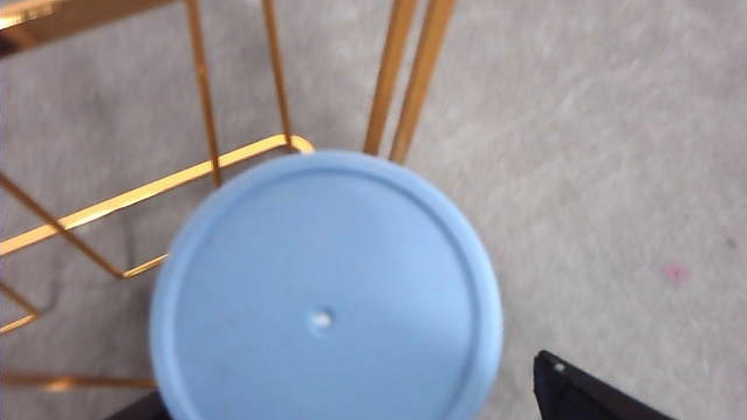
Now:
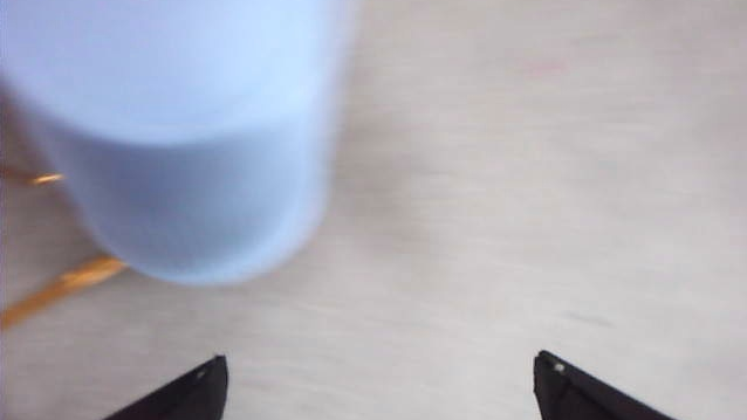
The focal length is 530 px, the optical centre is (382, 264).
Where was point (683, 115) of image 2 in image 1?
out of view
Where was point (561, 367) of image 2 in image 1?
on the gripper
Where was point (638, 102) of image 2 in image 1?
out of view
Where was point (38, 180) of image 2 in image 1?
hidden
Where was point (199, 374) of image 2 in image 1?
on the gripper
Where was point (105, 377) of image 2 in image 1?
out of view
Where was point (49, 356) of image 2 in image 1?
out of view
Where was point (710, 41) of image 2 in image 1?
out of view
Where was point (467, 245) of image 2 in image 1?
out of view
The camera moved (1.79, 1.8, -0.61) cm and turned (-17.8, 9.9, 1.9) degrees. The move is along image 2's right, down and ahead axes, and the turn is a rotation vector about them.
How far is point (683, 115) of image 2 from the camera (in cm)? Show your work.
Same point in image 1: out of view, so can't triangulate
Depth ≈ 29.4 cm
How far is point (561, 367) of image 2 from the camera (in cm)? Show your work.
Same point in image 1: it moves with the camera, so can't triangulate
Depth ≈ 11.9 cm
